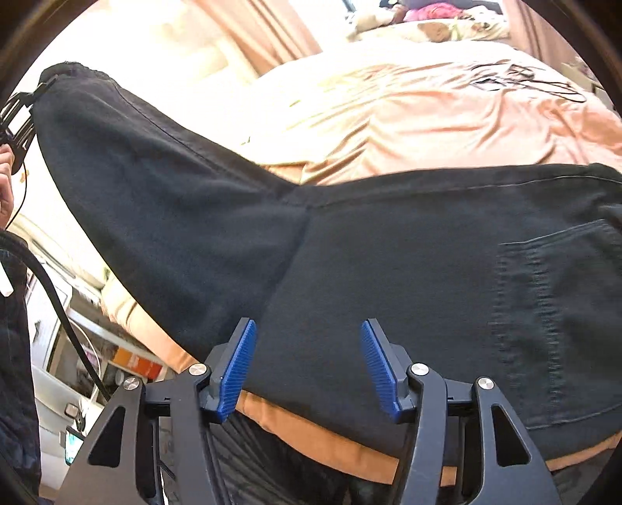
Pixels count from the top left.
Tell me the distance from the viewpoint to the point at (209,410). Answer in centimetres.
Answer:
Around 6.1 cm
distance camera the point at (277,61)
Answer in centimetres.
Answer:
Around 121.4 cm
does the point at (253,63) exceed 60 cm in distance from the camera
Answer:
Yes
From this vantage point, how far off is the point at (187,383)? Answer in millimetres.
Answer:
Around 66 mm
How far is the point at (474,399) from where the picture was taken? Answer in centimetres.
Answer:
Around 5.6 cm
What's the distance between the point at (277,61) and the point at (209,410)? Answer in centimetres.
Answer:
Around 178.8 cm
